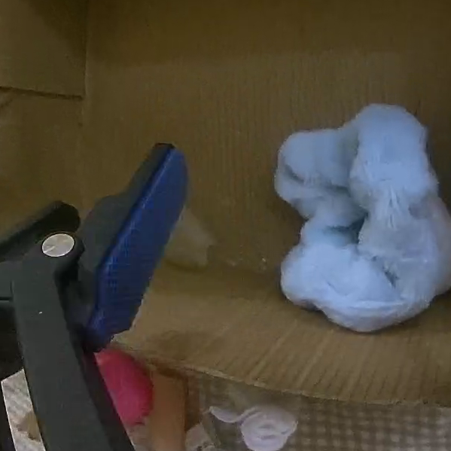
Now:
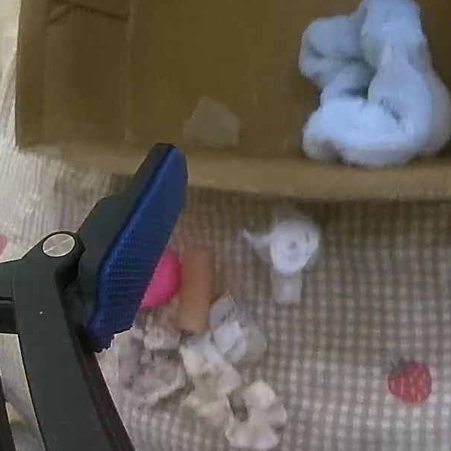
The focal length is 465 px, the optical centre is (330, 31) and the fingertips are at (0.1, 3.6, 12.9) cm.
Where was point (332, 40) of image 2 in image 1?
[315, 163]
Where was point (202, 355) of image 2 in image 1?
out of view
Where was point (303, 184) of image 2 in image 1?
[279, 362]
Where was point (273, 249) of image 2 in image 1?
[244, 430]
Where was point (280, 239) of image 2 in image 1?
[252, 422]
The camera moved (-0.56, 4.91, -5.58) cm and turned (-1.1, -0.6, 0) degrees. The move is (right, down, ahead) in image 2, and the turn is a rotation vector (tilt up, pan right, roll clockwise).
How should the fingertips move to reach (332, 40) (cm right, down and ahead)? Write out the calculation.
Match in image 1: (315, 163)
Lens distortion: small
Corrected for the turn = (315, 163) rotated by (1.1, 0.6, 0) degrees = (320, 153)
Shift in y = 153 − 40 = 113 px
Pixels from centre = 153 − 31 = 122 px
Depth = (focal length × move down − pixels from centre × move ahead) / shift = (465 × 4.91 − 122 × (-5.58)) / 113 = (2283.15 − (-680.76)) / 113 = 2963.91 / 113 = 26.2 cm
Right of the camera = (x − centre x) × depth / focal length = (332 − 330) × 26.2 / 465 = 0.1 cm
Down from the camera = (y − centre y) × depth / focal length = (40 − 31) × 26.2 / 465 = 0.5 cm
From the fingertips = (right, down, depth) − fingertips = (0.1, 0.5, 26.2) − (0.1, 3.6, 12.9) = (0.0, -3.1, 13.3) cm
Would the fingertips close on that exact spot? no
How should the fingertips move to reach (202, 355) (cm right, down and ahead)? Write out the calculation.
Match in image 1: out of view, so can't triangulate
Depth ≈ 19.5 cm
Right of the camera ≈ -6.8 cm
Down from the camera ≈ 17.1 cm
From the fingertips = (right, down, depth) − fingertips = (-6.8, 17.1, 19.5) − (0.1, 3.6, 12.9) = (-6.9, 13.5, 6.6) cm
Would the fingertips close on that exact spot? no
